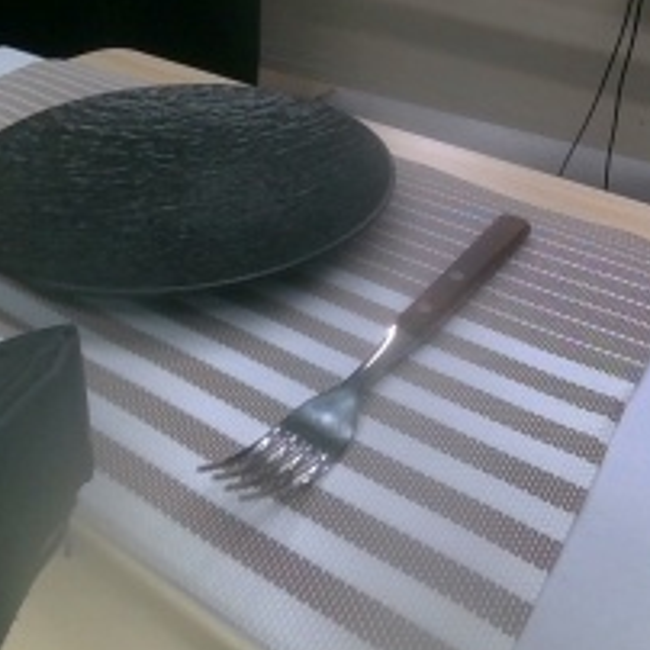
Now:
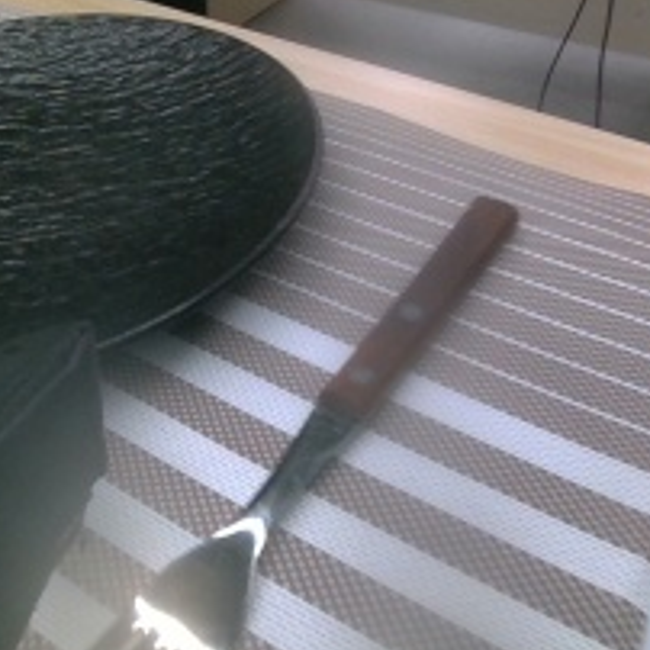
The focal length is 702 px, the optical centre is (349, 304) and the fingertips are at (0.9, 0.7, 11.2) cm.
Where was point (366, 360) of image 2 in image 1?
[427, 298]
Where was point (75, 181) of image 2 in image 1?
[215, 192]
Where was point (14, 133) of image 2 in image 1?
[169, 160]
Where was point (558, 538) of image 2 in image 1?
[551, 405]
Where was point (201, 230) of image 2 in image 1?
[307, 223]
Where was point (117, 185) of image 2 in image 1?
[245, 195]
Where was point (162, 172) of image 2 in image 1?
[277, 189]
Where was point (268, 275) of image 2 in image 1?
[354, 256]
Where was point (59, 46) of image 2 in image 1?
[197, 105]
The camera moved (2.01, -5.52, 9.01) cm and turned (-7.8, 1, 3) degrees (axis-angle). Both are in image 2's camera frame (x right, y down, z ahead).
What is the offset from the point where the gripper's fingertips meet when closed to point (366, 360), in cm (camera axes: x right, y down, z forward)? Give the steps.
In image 1: (427, 298)
Lens distortion: small
With the camera's turn undone = (427, 298) rotated by (7.8, -1, -3) degrees = (412, 198)
Disparity in y = 198 - 360 = -162 px
Pixels from centre = 198 - 304 = -106 px
Depth = (focal length · move down - pixels from centre · move ahead) / disparity = (702 · (-5.52) - (-106) · 9.01) / (-162) = (-3875.04 - (-955.06)) / (-162) = -2919.98 / (-162) = 18.0 cm
Right of the camera = (x - centre x) · depth / focal length = (366 - 349) · 18.0 / 702 = 0.4 cm
Down from the camera = (y - centre y) · depth / focal length = (360 - 304) · 18.0 / 702 = 1.4 cm
Offset = (right, down, depth) - fingertips = (0.4, 1.4, 18.0) - (0.9, 0.7, 11.2) = (-0.5, 0.7, 6.8) cm
Between the fingers? no
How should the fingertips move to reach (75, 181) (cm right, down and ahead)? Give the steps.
In image 1: (215, 192)
Lens distortion: small
With the camera's turn undone = (215, 192) rotated by (7.8, -1, -3) degrees = (189, 98)
Disparity in x = 189 - 75 = 114 px
Pixels from centre = 189 - 349 = -160 px
Depth = (focal length · move right - pixels from centre · move ahead) / disparity = (702 · 2.01 - (-160) · 9.01) / 114 = (1411.02 - (-1441.6)) / 114 = 2852.62 / 114 = 25.0 cm
Right of the camera = (x - centre x) · depth / focal length = (75 - 349) · 25.0 / 702 = -9.8 cm
Down from the camera = (y - centre y) · depth / focal length = (181 - 304) · 25.0 / 702 = -4.4 cm
Offset = (right, down, depth) - fingertips = (-9.8, -4.4, 25.0) - (0.9, 0.7, 11.2) = (-10.7, -5.1, 13.8) cm
Between the fingers? no
